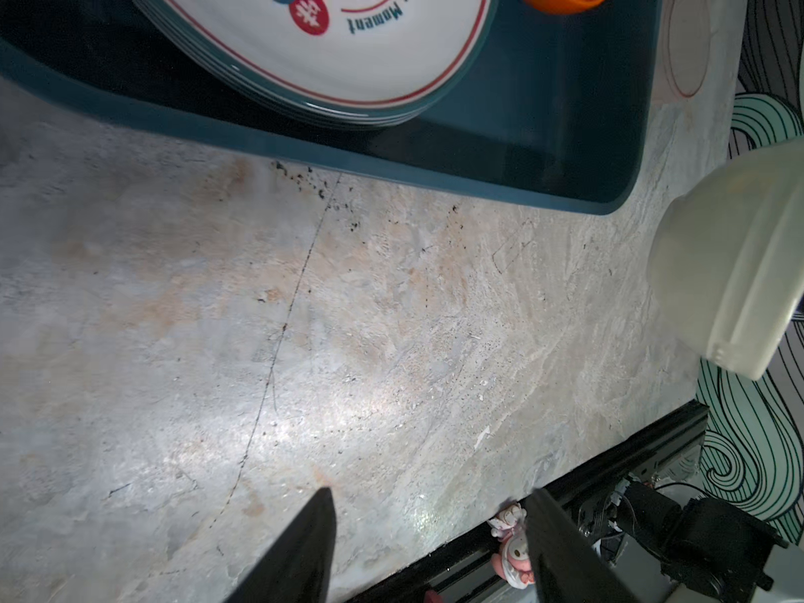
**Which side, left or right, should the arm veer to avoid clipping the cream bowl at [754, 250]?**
Left.

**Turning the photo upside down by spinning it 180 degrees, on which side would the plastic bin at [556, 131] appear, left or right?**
Left.

